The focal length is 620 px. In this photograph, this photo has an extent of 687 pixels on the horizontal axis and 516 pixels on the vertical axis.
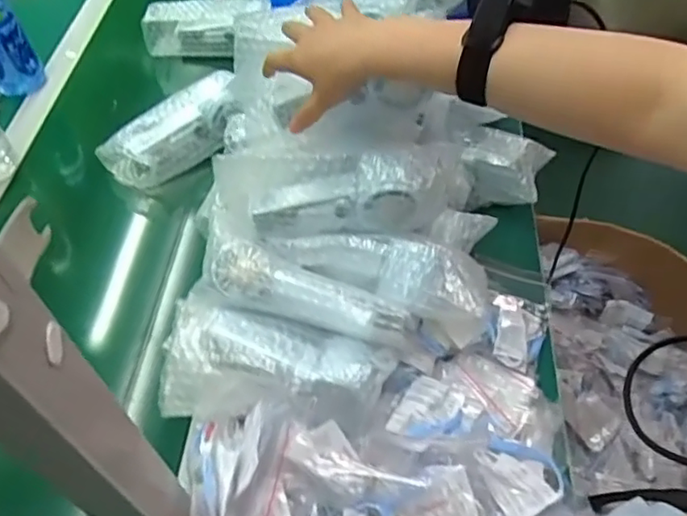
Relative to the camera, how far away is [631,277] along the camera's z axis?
1155 mm

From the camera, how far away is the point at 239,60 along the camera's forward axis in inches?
25.15

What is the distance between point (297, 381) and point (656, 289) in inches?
34.72

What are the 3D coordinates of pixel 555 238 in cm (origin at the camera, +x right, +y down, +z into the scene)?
(39.4, -3.7, 115.6)

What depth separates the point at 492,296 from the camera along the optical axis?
24.88 inches

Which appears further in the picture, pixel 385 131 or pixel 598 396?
pixel 598 396

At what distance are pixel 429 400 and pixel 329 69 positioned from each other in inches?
11.25

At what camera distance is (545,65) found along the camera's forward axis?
1.307 ft

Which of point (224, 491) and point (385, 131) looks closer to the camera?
point (224, 491)

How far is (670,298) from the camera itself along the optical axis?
1137mm

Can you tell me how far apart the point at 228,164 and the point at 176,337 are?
15.1 cm

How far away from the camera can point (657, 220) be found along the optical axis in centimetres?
108.1

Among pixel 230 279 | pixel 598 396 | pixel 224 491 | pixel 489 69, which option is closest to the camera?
pixel 489 69

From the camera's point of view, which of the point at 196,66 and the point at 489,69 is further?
the point at 196,66

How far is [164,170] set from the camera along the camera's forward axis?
75.3cm

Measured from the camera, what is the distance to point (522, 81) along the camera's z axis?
1.347 feet

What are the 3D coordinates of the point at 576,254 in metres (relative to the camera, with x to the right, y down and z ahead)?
(0.423, -0.007, 1.133)

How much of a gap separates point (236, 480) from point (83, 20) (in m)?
0.755

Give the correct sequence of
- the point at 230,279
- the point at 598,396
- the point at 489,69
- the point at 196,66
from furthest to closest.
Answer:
1. the point at 598,396
2. the point at 196,66
3. the point at 230,279
4. the point at 489,69

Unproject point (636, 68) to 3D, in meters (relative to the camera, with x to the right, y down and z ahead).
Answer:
(0.171, -0.111, 0.364)

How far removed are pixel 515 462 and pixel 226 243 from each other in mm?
309

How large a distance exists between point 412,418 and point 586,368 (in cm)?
67.5

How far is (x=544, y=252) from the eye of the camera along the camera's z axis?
1.176 m
